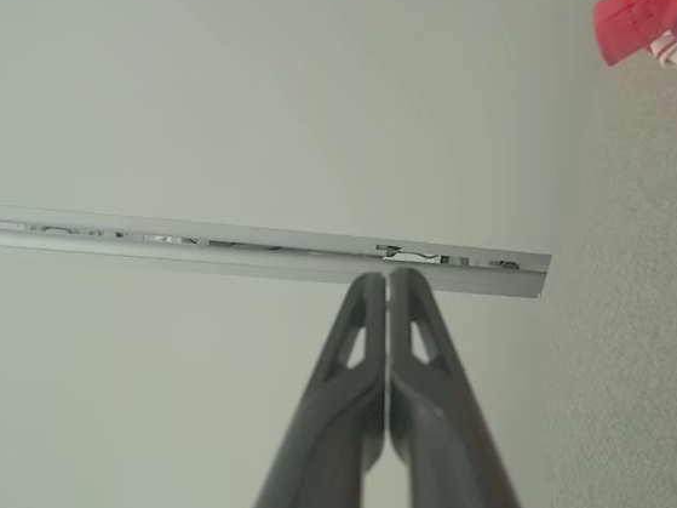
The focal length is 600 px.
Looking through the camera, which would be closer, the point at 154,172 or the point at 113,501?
the point at 154,172

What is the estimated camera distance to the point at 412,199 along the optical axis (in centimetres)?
76.6

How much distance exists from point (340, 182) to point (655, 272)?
1.648 ft

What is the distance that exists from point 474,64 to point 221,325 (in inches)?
19.79

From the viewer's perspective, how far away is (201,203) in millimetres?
793

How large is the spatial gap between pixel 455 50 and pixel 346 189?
0.222 m

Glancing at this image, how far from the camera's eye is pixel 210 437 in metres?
0.994

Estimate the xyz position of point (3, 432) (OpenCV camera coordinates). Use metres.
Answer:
(-0.535, 0.282, 1.027)

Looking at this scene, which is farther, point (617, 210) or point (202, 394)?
point (202, 394)

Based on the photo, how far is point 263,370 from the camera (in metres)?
0.920

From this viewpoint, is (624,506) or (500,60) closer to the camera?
(624,506)

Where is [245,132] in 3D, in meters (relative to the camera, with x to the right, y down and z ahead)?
(-0.115, -0.150, 0.737)

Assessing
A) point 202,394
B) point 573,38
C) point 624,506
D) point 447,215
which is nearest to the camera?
point 624,506

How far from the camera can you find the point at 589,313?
1.273 ft

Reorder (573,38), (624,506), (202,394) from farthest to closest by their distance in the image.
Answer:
1. (202,394)
2. (573,38)
3. (624,506)

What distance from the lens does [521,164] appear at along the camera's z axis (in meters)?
0.726

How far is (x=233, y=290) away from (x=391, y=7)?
436 mm

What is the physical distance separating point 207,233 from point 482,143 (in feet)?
1.245

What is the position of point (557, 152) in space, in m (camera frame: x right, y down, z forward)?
(0.270, -0.125, 0.713)

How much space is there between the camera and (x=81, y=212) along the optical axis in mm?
812

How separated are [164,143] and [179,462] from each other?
1.797ft

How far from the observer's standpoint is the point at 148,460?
3.385 feet

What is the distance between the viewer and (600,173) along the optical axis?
0.384 meters
